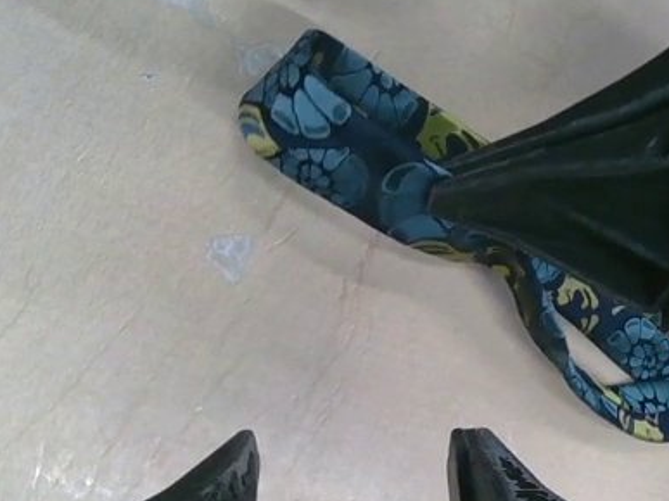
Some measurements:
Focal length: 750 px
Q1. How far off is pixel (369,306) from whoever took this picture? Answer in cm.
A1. About 29.5 cm.

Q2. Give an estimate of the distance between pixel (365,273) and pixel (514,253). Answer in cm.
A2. About 6.3 cm.

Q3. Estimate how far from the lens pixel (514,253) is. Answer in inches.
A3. About 11.9 in.

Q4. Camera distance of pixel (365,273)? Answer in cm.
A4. About 29.3 cm.

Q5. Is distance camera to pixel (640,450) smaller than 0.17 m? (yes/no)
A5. No.

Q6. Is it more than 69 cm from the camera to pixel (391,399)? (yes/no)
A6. No.

